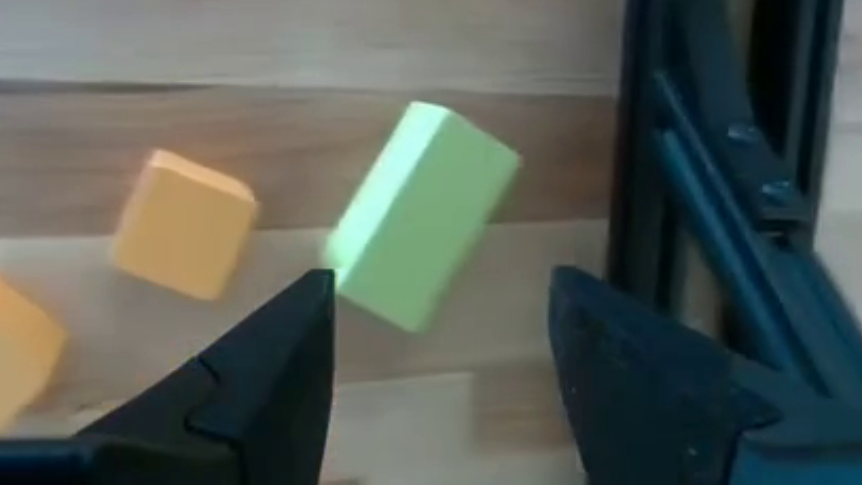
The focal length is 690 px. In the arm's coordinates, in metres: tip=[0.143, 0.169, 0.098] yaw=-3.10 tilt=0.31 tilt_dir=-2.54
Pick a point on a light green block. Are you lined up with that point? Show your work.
Light green block: at (437, 183)
Where the gripper would land: (328, 169)
Gap right in the picture ≈ 0.026 m
Gap up in the picture ≈ 0.000 m
Picture right, in the arm's axes = (cos(yaw), sin(yaw)) = (cos(-3.10), sin(-3.10)) = (-0.999, -0.042)
Picture up, in the arm's axes = (-sin(yaw), cos(yaw)) = (0.042, -0.999)
Move = gap right × picture right + gap up × picture up = 0.026 × (-0.999, -0.042) + 0.000 × (0.042, -0.999) = (-0.026, -0.001) m
New position = tip + move = (0.143, 0.169) + (-0.026, -0.001) = (0.117, 0.168) m
Length of the move = √((-0.026)² + (-0.001)²) = 0.026 m
Lined up (within 0.02 m)? 0.026 ≥ 0.02, so no
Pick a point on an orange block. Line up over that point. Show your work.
Orange block: at (191, 210)
Where the gripper would land: (328, 169)
Gap right in the picture ≈ -0.042 m
Gap up in the picture ≈ -0.004 m
Picture right, in the arm's axes = (cos(yaw), sin(yaw)) = (cos(-3.10), sin(-3.10)) = (-0.999, -0.042)
Picture up, in the arm's axes = (-sin(yaw), cos(yaw)) = (0.042, -0.999)
Move = gap right × picture right + gap up × picture up = -0.042 × (-0.999, -0.042) + (-0.004) × (0.042, -0.999) = (0.042, 0.006) m
New position = tip + move = (0.143, 0.169) + (0.042, 0.006) = (0.185, 0.175) m
Length of the move = √(0.042² + 0.006²) = 0.042 m
Lined up before moving (within 0.02 m)? 0.042 ≥ 0.02, so no
